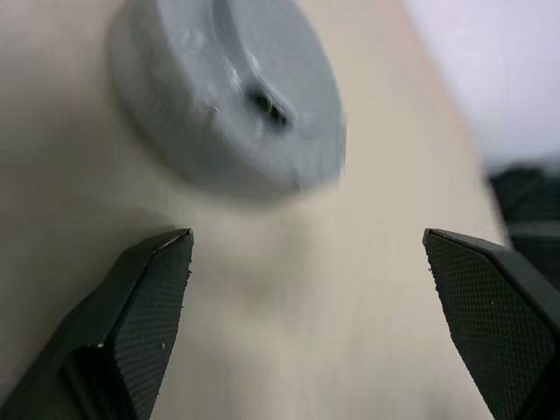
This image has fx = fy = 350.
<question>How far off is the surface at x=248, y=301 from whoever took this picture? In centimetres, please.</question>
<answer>11.0 cm.</answer>
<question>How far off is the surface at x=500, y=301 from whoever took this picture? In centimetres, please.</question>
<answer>6.8 cm.</answer>
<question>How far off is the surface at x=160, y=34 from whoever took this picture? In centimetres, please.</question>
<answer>7.4 cm.</answer>
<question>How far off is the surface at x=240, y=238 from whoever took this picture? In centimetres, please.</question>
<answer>11.3 cm.</answer>
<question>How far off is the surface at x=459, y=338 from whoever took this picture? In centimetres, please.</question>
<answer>8.4 cm.</answer>
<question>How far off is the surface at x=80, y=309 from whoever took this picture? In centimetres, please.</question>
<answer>6.1 cm.</answer>
